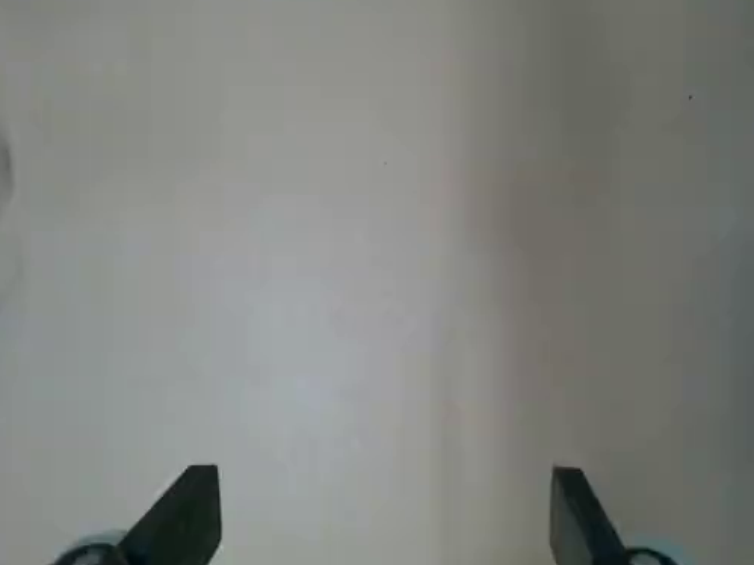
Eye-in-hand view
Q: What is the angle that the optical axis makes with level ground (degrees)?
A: 81°.
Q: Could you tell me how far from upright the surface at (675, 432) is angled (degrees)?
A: 90°.
